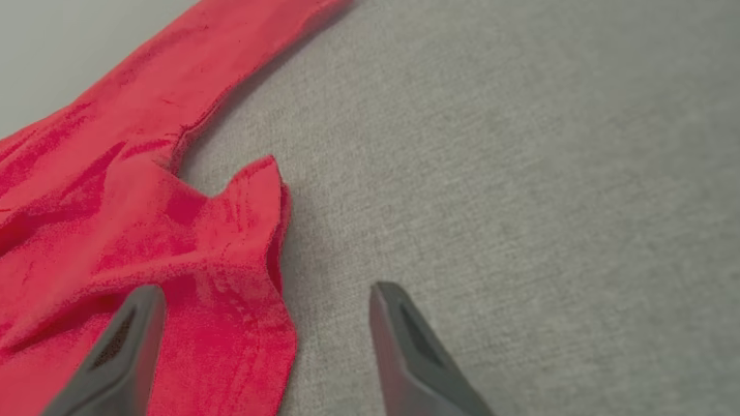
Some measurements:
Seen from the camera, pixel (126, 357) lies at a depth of 3 in.
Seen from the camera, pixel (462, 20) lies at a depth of 9 in.
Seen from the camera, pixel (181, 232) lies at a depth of 7 in.
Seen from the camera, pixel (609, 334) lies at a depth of 5 in.
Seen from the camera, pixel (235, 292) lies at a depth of 6 in.
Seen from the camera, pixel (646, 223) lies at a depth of 5 in.
